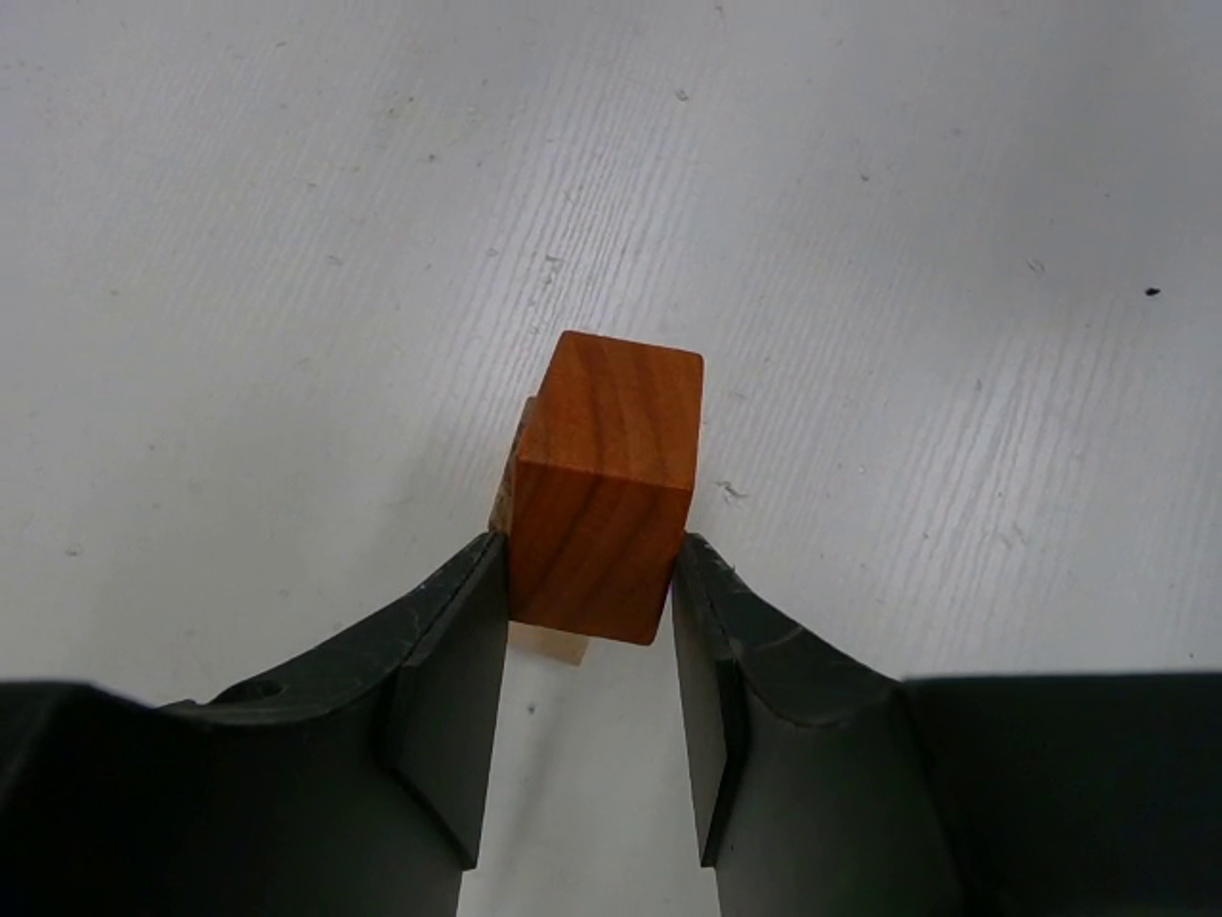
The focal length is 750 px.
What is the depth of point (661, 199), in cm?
23.4
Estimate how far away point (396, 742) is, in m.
0.074
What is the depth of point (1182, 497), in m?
0.225
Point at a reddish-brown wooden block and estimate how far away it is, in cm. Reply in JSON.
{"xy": [604, 463], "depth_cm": 12.4}
